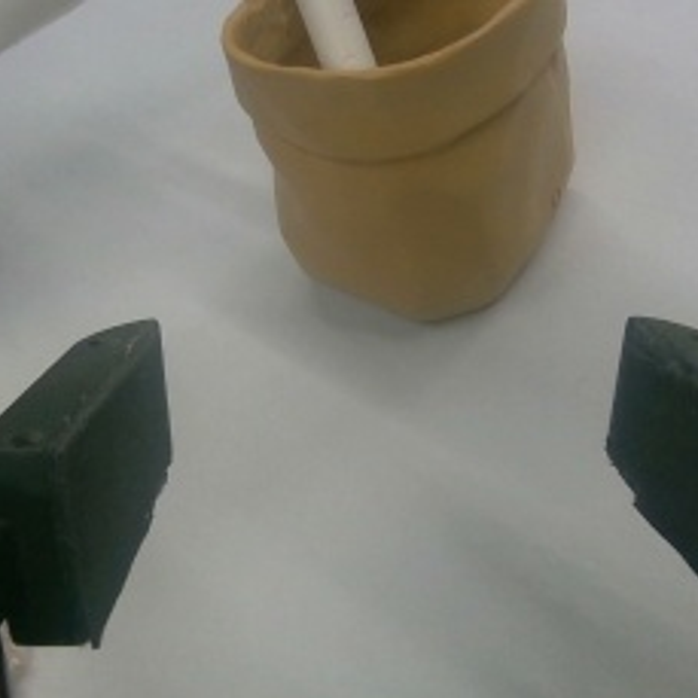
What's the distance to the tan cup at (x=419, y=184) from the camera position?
14.0 cm
